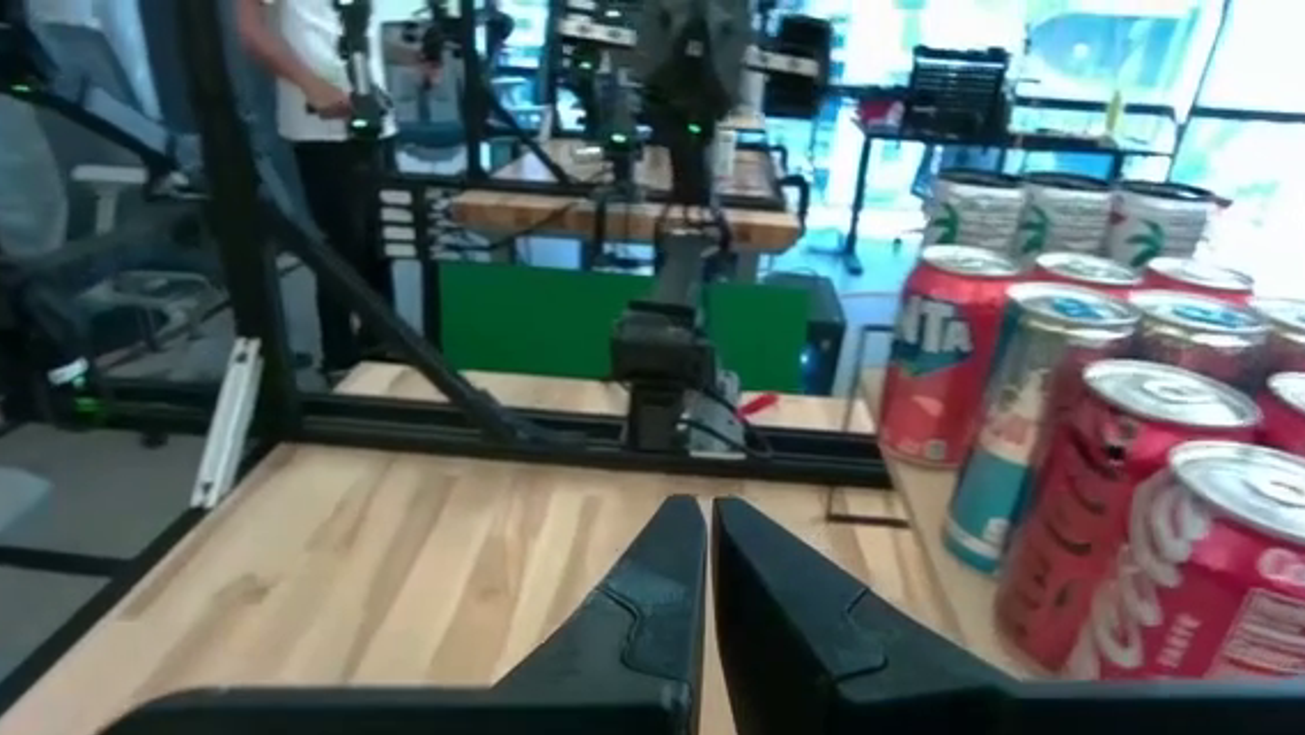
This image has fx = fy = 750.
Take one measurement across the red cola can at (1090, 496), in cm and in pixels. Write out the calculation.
Physical size ≈ 12.1 cm
Edge pixels: (997, 609), (1193, 375)
Apparent size = √((1193 − 997)² + (609 − 375)²) = 305 px
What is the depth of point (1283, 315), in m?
0.314
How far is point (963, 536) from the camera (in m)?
0.367
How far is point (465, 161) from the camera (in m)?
1.861
